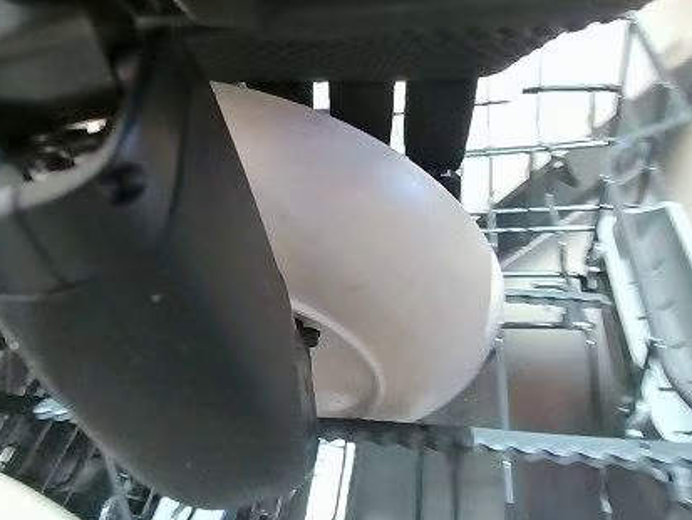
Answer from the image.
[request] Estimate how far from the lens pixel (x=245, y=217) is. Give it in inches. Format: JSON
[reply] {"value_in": 2.7}
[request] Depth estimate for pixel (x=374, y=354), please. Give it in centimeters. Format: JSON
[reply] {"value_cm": 11.5}
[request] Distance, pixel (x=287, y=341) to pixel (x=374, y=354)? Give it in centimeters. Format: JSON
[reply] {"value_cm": 3.8}
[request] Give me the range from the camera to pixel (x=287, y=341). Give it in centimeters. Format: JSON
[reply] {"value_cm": 8.2}
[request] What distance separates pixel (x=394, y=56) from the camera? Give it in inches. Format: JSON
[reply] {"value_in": 3.1}
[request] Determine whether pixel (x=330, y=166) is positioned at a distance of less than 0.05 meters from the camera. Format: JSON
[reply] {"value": false}
